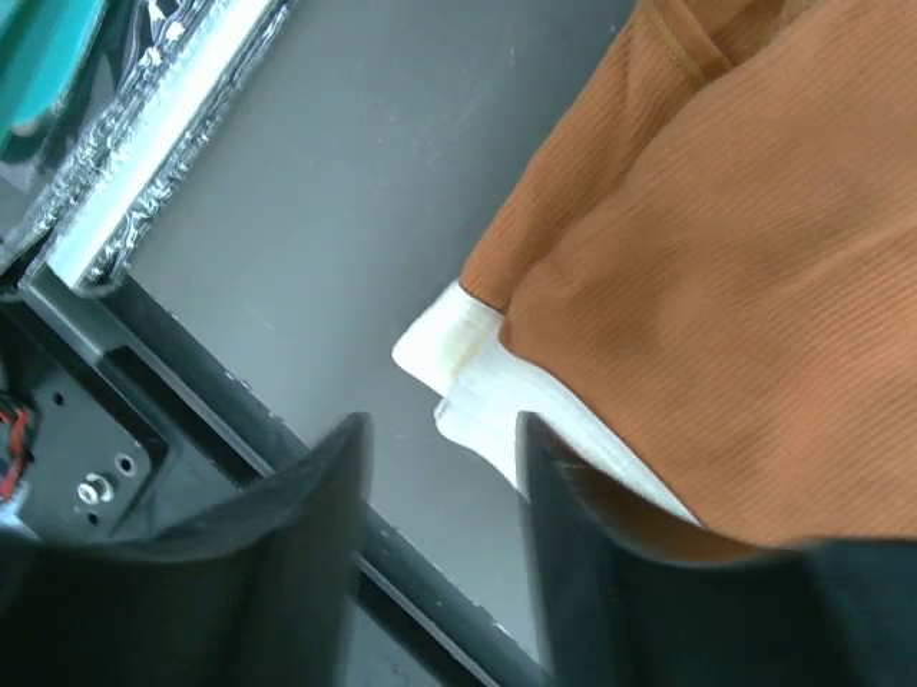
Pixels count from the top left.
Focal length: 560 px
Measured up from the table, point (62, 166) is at 21 mm.
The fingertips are 38 mm off the table.
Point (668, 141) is 16 mm above the table.
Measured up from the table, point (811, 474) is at 25 mm.
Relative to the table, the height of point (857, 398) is 19 mm.
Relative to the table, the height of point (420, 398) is 0 mm.
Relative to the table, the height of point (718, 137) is 18 mm.
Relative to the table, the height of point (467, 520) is 0 mm.
